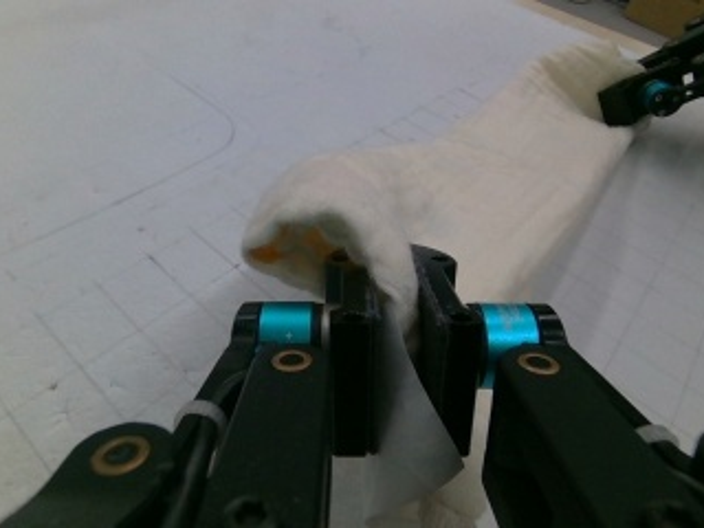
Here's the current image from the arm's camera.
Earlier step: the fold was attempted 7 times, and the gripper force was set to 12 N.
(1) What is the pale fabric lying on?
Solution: It is lying on a white surface marked with faint grid lines.
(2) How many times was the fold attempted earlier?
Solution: 7 times
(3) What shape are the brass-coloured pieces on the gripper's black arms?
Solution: They are round rings.
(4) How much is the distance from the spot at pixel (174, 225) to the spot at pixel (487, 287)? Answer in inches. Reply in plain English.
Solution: The segment joining the spot at pixel (174, 225) and the spot at pixel (487, 287) has a length of 4.7 inches.
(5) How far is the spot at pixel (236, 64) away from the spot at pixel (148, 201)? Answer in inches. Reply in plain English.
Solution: The direct distance between the spot at pixel (236, 64) and the spot at pixel (148, 201) works out to 5.0 inches.
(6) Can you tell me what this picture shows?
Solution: A black gripper with blue metallic parts holds one end of a cream-coloured cloth over a white surface with faint lines, while another black gripper is at the cloth's far end.
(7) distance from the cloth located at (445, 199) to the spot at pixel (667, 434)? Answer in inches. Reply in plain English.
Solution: Measured in 3D, the distance from the cloth located at (445, 199) to the spot at pixel (667, 434) is 5.9 inches.
